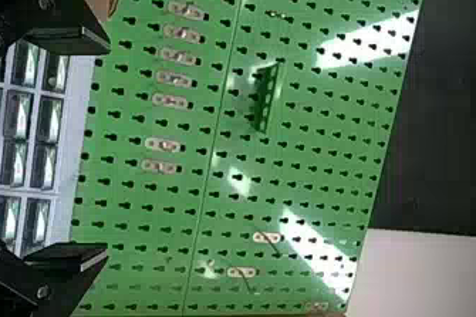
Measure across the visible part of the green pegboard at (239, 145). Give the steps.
True span ≈ 75.0 cm
Edges: (84, 145), (385, 145)
Span in pixels = 385 - 84 = 301 px
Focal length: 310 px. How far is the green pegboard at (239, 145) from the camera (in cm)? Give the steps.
Depth = focal length · true span / span in pixels = 310 · 75.0 / 301 = 77.2 cm
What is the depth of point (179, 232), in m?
0.725
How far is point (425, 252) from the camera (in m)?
1.103
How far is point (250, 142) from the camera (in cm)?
74.1
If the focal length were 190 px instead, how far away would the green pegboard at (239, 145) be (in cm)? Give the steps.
Depth = focal length · true span / span in pixels = 190 · 75.0 / 301 = 47.3 cm
